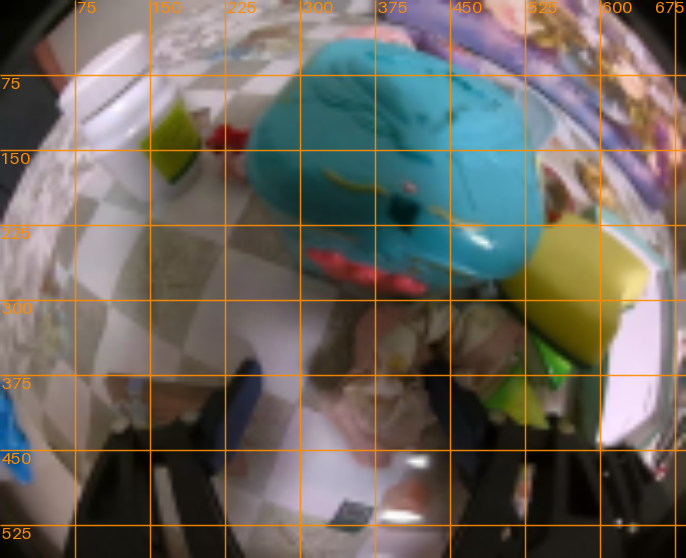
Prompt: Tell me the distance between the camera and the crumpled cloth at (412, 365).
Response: about 10.5 cm

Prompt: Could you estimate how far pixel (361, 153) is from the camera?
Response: about 4.8 cm

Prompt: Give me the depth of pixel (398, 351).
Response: about 10.4 cm

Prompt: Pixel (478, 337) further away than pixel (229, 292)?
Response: no

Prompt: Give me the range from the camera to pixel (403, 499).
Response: about 10.9 cm

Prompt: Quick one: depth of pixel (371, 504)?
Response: about 10.8 cm

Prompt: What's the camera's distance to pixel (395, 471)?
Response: about 11.3 cm

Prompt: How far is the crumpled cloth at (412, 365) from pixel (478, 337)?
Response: about 3.2 cm

